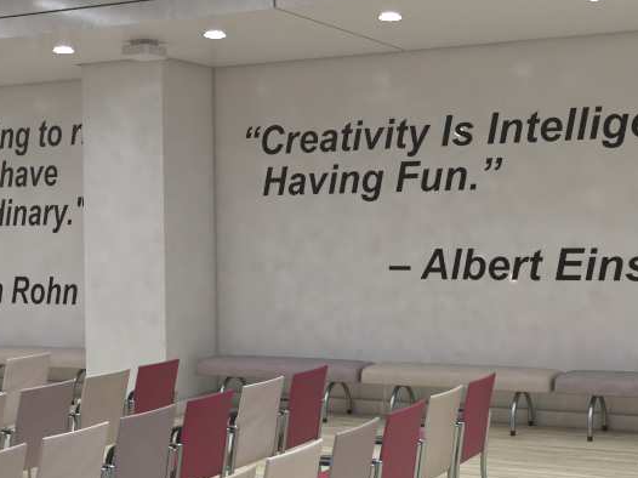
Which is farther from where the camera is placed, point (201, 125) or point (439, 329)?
point (201, 125)

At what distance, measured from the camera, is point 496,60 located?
982 cm

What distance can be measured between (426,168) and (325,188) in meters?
1.12

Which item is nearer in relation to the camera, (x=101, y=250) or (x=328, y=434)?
(x=328, y=434)

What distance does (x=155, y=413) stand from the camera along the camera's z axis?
19.1 feet

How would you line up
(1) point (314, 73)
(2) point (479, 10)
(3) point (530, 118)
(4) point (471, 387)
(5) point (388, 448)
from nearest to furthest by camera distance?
1. (5) point (388, 448)
2. (4) point (471, 387)
3. (2) point (479, 10)
4. (3) point (530, 118)
5. (1) point (314, 73)

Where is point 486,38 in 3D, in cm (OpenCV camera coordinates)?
(150, -180, 953)

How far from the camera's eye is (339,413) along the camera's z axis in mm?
10604

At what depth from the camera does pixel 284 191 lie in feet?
36.1

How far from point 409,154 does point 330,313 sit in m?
1.78

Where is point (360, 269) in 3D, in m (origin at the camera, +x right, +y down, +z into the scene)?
(0.41, 0.30, 10.57)

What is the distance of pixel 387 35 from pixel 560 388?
3410 mm

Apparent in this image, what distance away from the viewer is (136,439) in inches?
226

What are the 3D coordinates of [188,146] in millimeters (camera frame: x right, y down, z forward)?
(-1303, -937, 11017)

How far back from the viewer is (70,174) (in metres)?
12.4

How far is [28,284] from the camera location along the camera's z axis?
12.7 metres

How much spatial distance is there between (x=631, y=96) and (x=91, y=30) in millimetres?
4652

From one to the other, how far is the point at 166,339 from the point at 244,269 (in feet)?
3.62

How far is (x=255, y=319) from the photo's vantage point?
11.2 metres

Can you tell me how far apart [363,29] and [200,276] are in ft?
11.1

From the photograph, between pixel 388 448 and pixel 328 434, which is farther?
pixel 328 434

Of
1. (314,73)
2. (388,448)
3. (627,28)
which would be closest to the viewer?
(388,448)

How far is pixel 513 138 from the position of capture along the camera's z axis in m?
9.76
